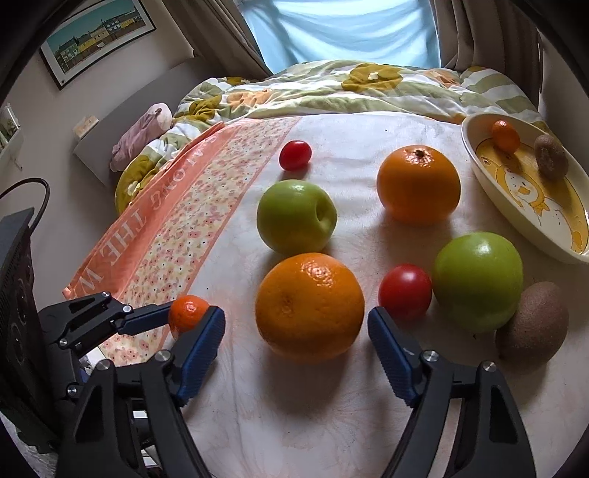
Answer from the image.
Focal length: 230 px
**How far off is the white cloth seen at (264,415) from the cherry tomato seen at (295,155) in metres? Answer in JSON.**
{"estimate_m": 0.218}

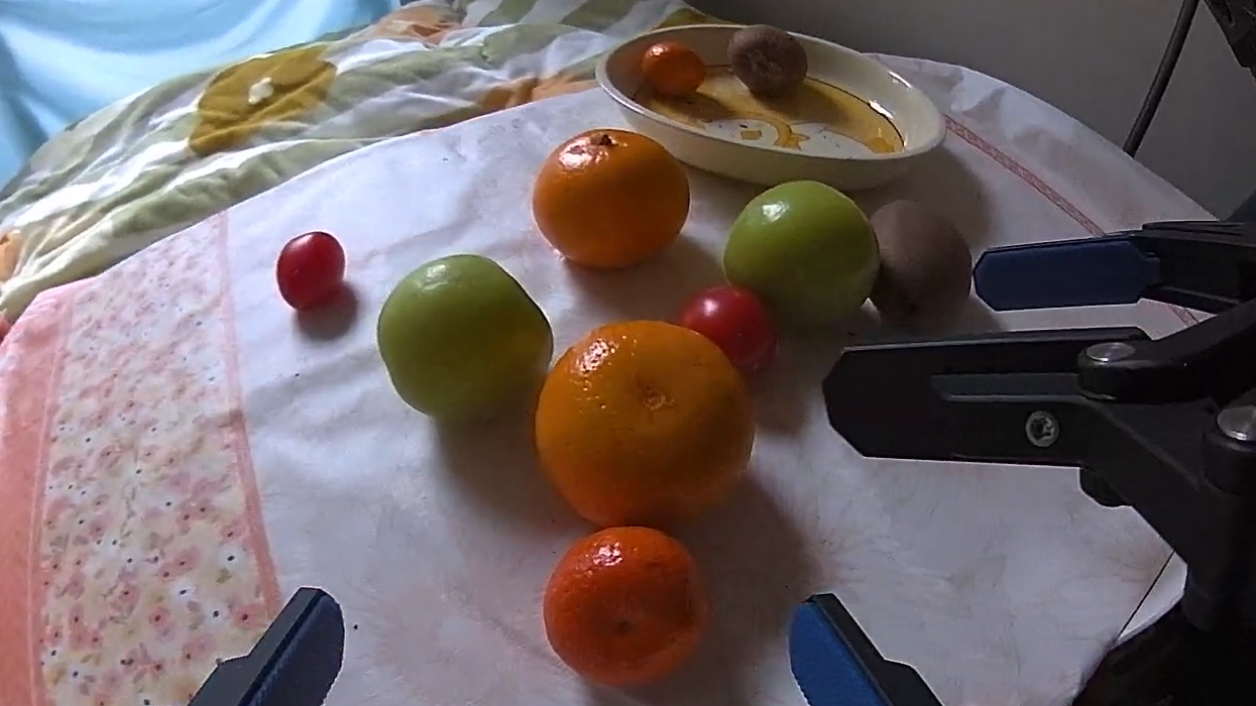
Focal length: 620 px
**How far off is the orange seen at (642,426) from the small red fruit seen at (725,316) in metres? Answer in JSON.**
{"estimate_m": 0.066}

